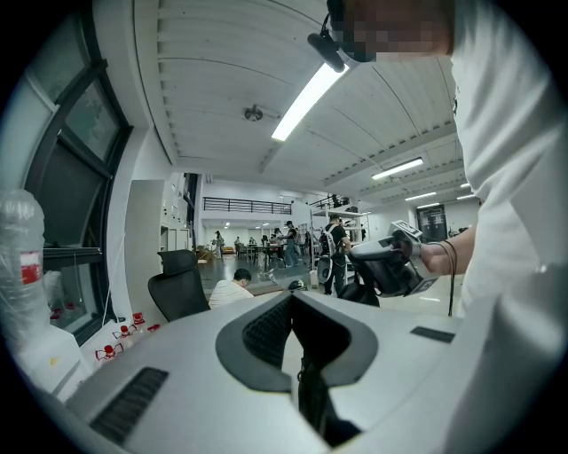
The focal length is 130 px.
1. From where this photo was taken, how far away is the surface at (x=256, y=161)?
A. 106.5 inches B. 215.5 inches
A. 106.5 inches
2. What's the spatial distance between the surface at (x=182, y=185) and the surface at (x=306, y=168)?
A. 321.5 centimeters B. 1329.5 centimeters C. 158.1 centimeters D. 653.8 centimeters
A. 321.5 centimeters
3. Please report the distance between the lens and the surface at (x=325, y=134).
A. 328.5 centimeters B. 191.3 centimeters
B. 191.3 centimeters
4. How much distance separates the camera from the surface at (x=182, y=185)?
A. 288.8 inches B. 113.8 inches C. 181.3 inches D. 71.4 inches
B. 113.8 inches
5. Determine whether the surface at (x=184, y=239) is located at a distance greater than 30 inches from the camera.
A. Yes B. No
A. Yes
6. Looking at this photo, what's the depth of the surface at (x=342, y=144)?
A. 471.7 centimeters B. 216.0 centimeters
B. 216.0 centimeters
